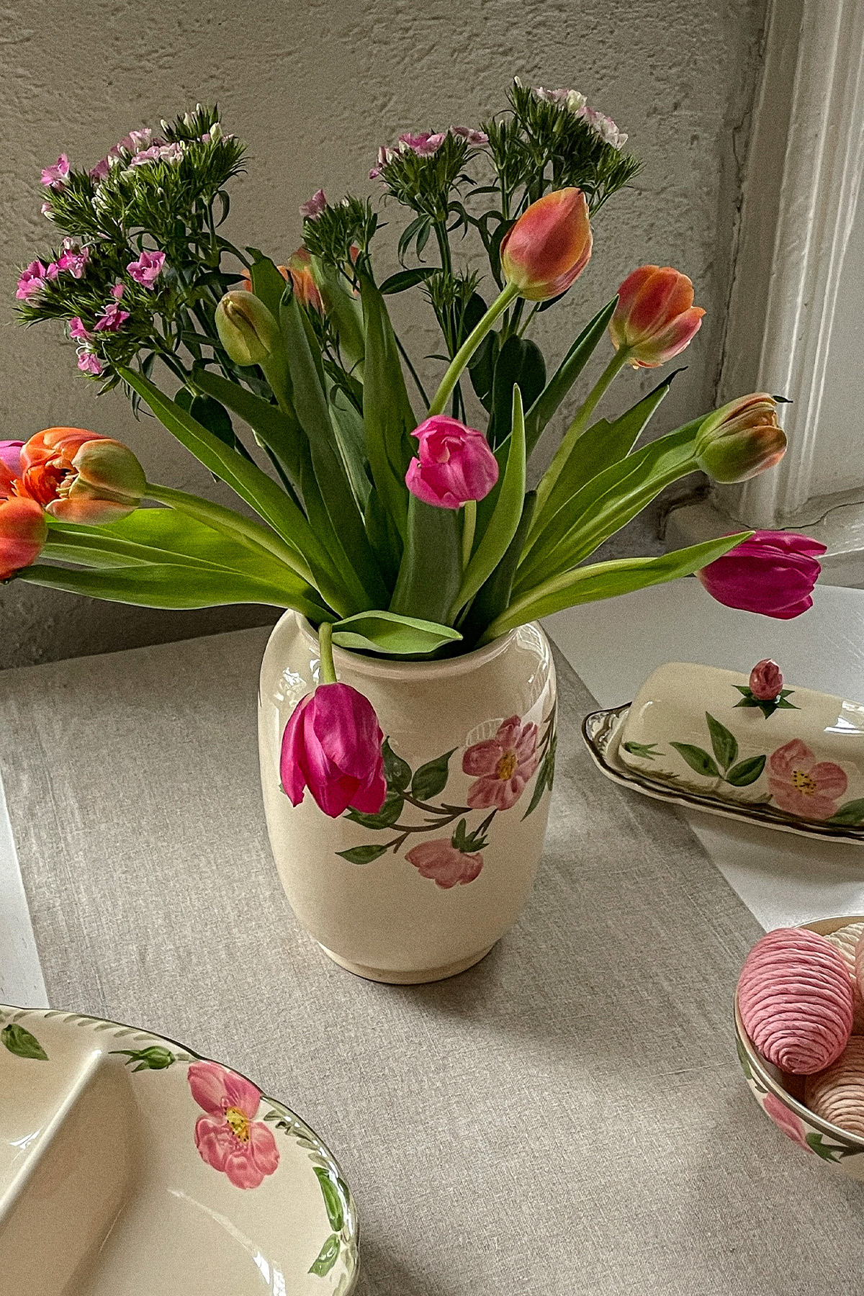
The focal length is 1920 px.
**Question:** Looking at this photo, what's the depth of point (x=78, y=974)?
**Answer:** Around 1.194 m.

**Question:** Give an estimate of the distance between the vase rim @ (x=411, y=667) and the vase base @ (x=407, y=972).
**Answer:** Around 0.224 m.

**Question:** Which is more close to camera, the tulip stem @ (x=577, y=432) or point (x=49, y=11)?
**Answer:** The tulip stem @ (x=577, y=432).

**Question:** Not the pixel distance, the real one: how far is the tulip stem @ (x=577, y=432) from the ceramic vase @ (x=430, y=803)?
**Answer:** Around 0.223 m.

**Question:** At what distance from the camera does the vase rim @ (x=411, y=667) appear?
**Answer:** Around 1.049 m.

